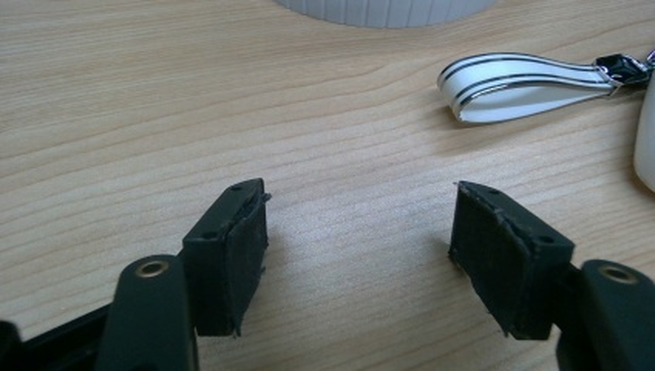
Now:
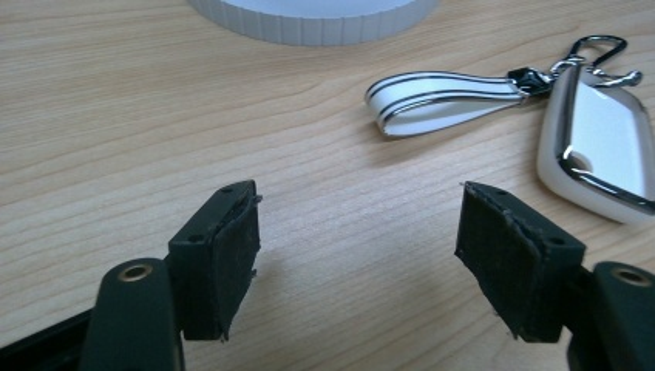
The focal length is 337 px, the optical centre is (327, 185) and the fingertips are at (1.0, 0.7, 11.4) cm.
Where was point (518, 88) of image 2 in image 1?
[609, 77]
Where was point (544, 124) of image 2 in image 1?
[642, 117]
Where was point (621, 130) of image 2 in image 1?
out of view
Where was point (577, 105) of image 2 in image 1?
out of view
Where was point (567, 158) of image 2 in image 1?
out of view
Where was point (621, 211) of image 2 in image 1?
out of view
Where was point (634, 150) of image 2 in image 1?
out of view
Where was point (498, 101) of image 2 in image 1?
[586, 89]
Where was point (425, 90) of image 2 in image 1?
[503, 73]
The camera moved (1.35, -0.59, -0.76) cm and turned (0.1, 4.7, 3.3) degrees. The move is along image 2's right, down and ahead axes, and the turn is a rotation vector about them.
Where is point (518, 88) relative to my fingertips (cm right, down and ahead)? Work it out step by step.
In image 1: (609, 77)
Lens distortion: small
Without the rotation = (609, 77) rotated by (-0.1, -4.7, -3.3) degrees = (559, 70)
Parallax in x = 559 - 518 = 41 px
Pixels from centre = 559 - 327 = 232 px
Depth = (focal length * move right - pixels from centre * move ahead) / parallax = (337 * 1.35 - 232 * (-0.76)) / 41 = (454.95 - (-176.32)) / 41 = 631.27 / 41 = 15.4 cm
Right of the camera = (x - centre x) * depth / focal length = (518 - 327) * 15.4 / 337 = 8.7 cm
Down from the camera = (y - centre y) * depth / focal length = (88 - 185) * 15.4 / 337 = -4.4 cm
From the fingertips = (right, down, depth) - fingertips = (8.7, -4.4, 15.4) - (1.0, 0.7, 11.4) = (7.7, -5.1, 4.0) cm
Between the fingers? no
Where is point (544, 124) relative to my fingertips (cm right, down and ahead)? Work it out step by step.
In image 1: (642, 117)
Lens distortion: small
Without the rotation = (642, 117) rotated by (-0.1, -4.7, -3.3) degrees = (590, 106)
Parallax in x = 590 - 544 = 46 px
Pixels from centre = 590 - 327 = 263 px
Depth = (focal length * move right - pixels from centre * move ahead) / parallax = (337 * 1.35 - 263 * (-0.76)) / 46 = (454.95 - (-199.88)) / 46 = 654.83 / 46 = 14.2 cm
Right of the camera = (x - centre x) * depth / focal length = (544 - 327) * 14.2 / 337 = 9.1 cm
Down from the camera = (y - centre y) * depth / focal length = (124 - 185) * 14.2 / 337 = -2.6 cm
From the fingertips = (right, down, depth) - fingertips = (9.1, -2.6, 14.2) - (1.0, 0.7, 11.4) = (8.1, -3.3, 2.8) cm
Between the fingers? no
